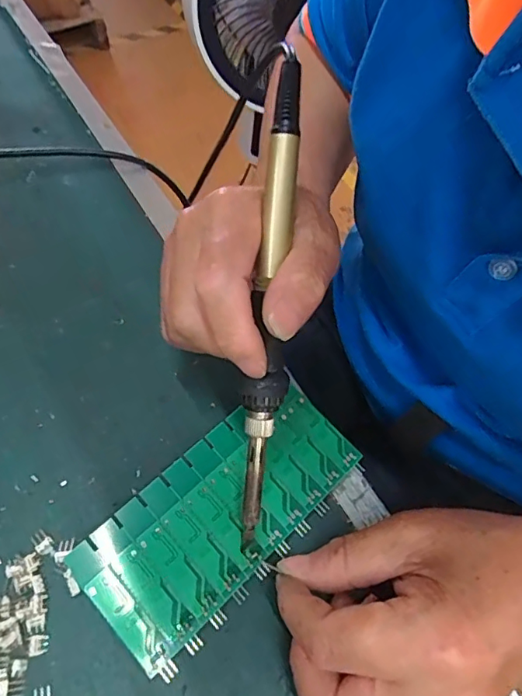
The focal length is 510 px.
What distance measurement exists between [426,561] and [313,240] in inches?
5.39

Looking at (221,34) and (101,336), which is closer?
(101,336)

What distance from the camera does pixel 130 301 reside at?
0.319m

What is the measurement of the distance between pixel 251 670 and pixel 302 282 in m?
0.168

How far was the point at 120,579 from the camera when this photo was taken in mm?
225

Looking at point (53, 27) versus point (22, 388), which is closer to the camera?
point (22, 388)

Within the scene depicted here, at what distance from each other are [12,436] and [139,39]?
2056 millimetres

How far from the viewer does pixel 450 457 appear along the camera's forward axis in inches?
15.13

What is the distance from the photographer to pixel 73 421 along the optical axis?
274 millimetres

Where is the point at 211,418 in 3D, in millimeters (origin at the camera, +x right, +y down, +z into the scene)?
(-27, 39, 280)

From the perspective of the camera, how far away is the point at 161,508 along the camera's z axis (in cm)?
24.2

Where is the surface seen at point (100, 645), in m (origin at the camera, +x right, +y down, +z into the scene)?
(-0.070, 0.129, 0.221)

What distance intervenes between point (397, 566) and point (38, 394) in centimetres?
20.2

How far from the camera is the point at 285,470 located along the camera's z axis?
0.260 metres

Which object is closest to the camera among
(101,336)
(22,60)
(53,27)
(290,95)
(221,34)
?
(290,95)

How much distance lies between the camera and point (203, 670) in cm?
21.9

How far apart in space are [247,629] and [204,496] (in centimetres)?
6.1

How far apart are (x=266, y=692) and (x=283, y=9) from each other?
2.082ft

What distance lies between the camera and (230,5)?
562 millimetres

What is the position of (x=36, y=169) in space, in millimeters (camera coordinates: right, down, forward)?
(-161, -128, 367)

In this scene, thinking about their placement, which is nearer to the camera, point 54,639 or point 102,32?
point 54,639

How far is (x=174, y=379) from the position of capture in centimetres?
29.3

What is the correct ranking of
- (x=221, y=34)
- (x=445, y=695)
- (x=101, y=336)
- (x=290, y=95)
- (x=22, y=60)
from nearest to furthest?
(x=445, y=695) < (x=290, y=95) < (x=101, y=336) < (x=22, y=60) < (x=221, y=34)
